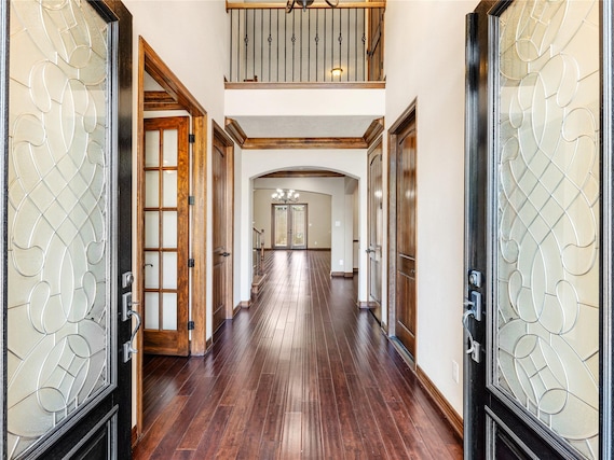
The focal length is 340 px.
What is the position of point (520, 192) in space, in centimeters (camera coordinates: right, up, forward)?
(82, 15, 132)

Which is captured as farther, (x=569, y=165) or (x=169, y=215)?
(x=169, y=215)

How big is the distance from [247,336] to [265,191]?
12659 millimetres

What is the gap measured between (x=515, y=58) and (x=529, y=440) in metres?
1.38

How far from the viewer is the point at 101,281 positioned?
1346 mm

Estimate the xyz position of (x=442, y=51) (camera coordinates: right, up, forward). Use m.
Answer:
(0.95, 1.25, 2.38)

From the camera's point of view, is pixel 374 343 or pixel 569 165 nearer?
pixel 569 165

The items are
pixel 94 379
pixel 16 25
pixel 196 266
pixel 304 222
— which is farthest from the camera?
pixel 304 222

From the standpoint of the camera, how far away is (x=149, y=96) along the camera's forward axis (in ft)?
10.3

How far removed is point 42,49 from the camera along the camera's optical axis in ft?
3.59

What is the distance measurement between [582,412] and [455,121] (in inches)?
67.3

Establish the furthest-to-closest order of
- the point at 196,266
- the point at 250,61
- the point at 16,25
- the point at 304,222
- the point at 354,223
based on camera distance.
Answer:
the point at 304,222, the point at 354,223, the point at 250,61, the point at 196,266, the point at 16,25

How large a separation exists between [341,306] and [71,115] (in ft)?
15.8

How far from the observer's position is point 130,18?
1486 millimetres

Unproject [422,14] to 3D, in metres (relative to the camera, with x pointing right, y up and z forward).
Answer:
(0.94, 1.76, 2.77)

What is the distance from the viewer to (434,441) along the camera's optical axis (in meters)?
2.07

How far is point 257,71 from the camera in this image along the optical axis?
25.2 feet

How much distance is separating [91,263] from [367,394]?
2.18m

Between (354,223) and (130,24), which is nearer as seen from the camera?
(130,24)

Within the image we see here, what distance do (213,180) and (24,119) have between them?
8.94ft

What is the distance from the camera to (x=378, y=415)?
2.34m

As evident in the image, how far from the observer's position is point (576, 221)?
3.52 ft

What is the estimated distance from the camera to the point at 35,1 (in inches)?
41.6
